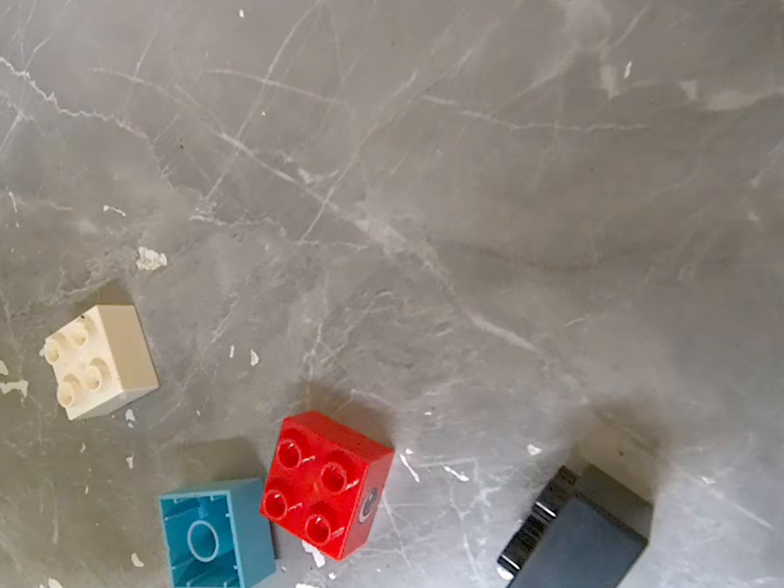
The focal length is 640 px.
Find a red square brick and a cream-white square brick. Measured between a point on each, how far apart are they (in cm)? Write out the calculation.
Red square brick: at (325, 482), depth: about 19.4 cm
Cream-white square brick: at (101, 362), depth: about 23.5 cm
Offset in the image plane: about 8.9 cm
Depth offset = 23.5 - 19.4 = 4.1 cm
Total distance = sqrt(offset in the image plane^2 + depth offset^2) = sqrt(8.9^2 + 4.1^2) = 9.8 cm
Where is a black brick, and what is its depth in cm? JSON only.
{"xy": [579, 554], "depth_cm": 15.0}
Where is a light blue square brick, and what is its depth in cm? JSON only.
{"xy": [216, 535], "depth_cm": 21.4}
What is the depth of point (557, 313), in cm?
18.0
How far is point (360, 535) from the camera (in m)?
0.204
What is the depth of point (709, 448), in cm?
16.5
